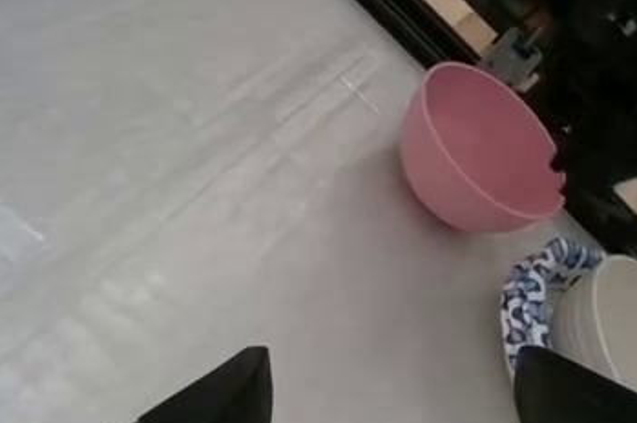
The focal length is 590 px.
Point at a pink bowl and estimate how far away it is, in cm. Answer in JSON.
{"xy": [477, 148], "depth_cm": 52.0}
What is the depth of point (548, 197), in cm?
47.4
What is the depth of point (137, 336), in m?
0.31
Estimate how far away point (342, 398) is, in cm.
36.3
